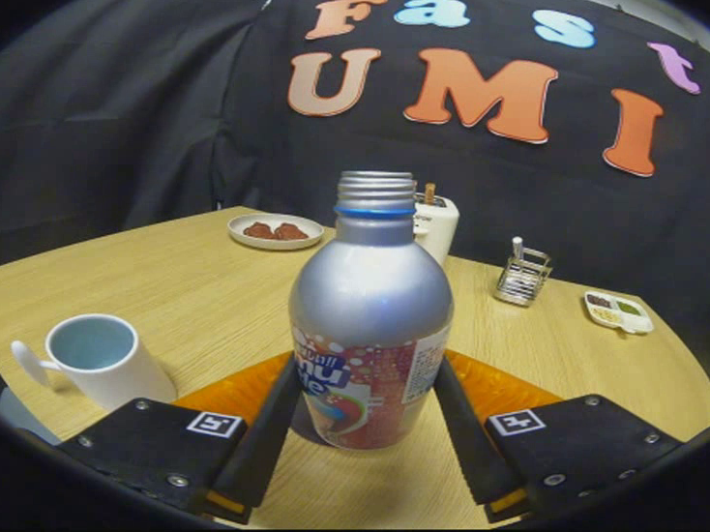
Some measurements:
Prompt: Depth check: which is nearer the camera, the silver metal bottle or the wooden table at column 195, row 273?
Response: The silver metal bottle

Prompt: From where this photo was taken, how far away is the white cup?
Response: 0.169 meters

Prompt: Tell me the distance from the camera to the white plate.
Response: 0.674 meters

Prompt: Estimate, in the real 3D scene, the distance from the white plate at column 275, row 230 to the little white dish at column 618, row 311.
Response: 0.762 meters

